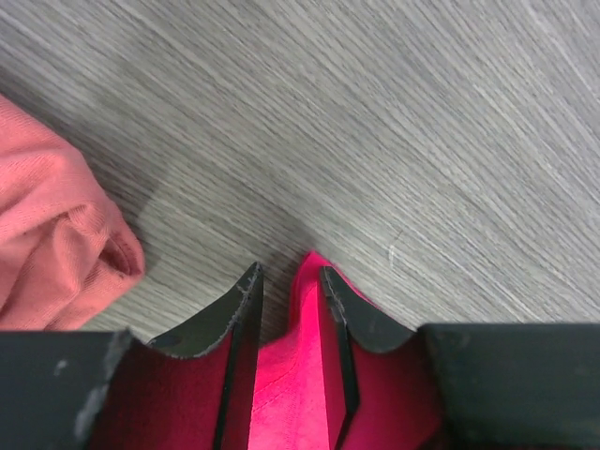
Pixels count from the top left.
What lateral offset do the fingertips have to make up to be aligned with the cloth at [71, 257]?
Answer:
6.8 cm left or so.
